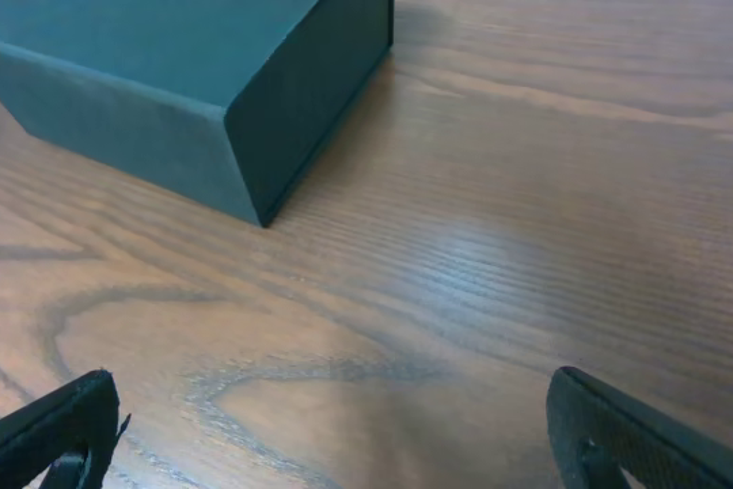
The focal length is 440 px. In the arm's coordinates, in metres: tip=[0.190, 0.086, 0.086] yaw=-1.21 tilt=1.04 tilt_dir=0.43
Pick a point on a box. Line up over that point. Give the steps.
Box: at (192, 90)
Spot straight below the gripper: (355, 470)
Error right in the image ≈ -0.058 m
Error up in the image ≈ 0.131 m
Image right, in the arm's axes = (cos(yaw), sin(yaw)) = (cos(-1.21), sin(-1.21)) = (0.353, -0.936)
Image up, in the arm's axes = (-sin(yaw), cos(yaw)) = (0.936, 0.353)
Move = error right * image right + error up * image up = -0.058 * (0.353, -0.936) + 0.131 * (0.936, 0.353) = (0.102, 0.101) m
Target = tip + move = (0.190, 0.086) + (0.102, 0.101) = (0.292, 0.187) m
Length of the move = sqrt(0.102^2 + 0.101^2) = 0.144 m
Lined up to begin with (within 0.02 m)? 0.144 >= 0.02, so no
